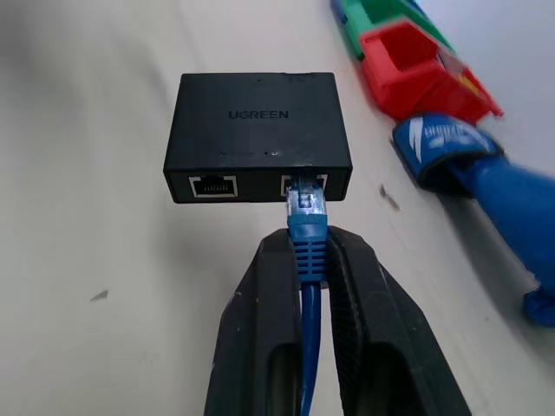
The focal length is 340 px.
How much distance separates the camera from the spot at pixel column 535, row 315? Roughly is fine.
31cm
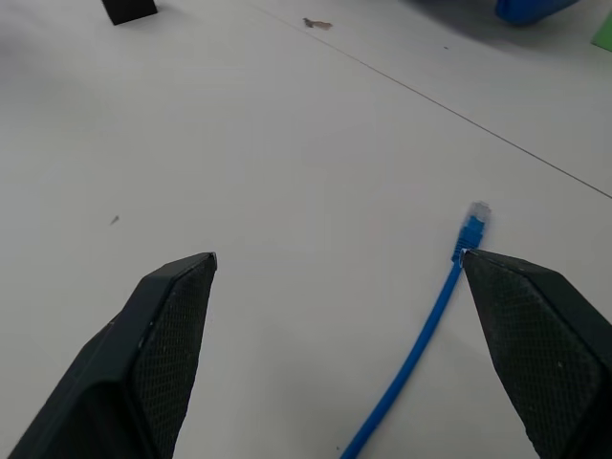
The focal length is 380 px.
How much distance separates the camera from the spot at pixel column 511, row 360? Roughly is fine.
8cm
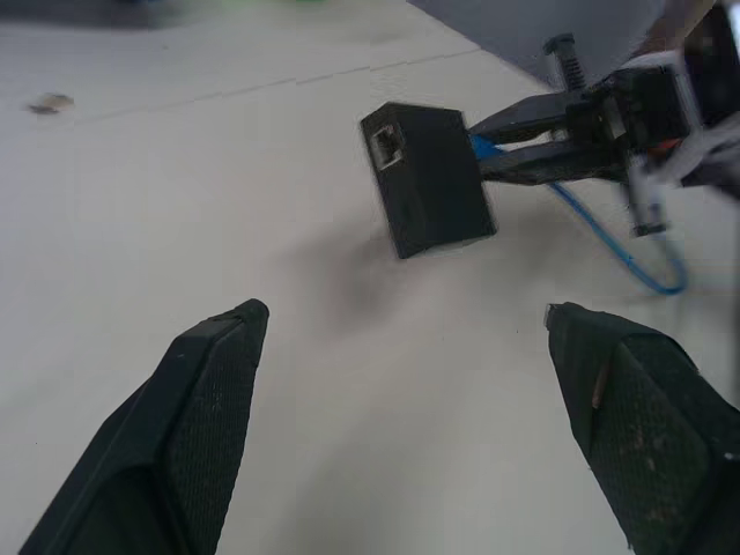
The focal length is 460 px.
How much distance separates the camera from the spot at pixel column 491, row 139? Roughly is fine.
22cm
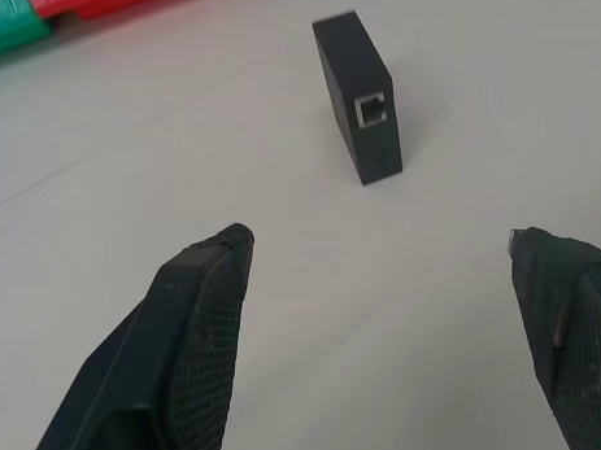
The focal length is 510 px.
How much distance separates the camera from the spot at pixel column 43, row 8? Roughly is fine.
34cm
